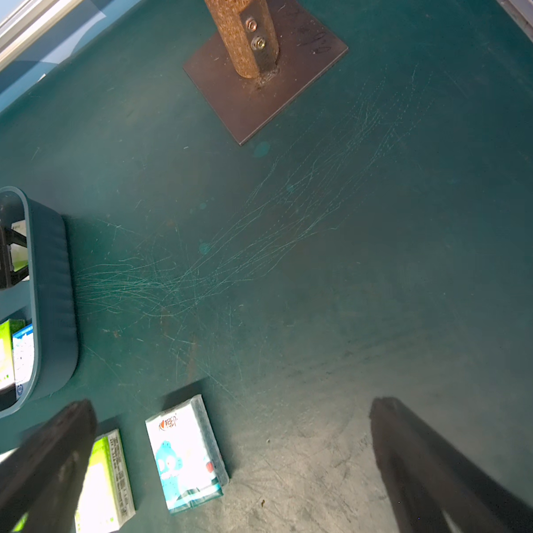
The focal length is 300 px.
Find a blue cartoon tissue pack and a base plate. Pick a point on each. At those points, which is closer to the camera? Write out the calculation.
Blue cartoon tissue pack: at (192, 471), depth ≈ 26.1 cm
Base plate: at (248, 102), depth ≈ 34.5 cm
Comparison: 26.1 < 34.5
Closer to the camera: blue cartoon tissue pack
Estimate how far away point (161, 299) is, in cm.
33.7
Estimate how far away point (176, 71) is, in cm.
39.6
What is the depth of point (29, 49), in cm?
47.2
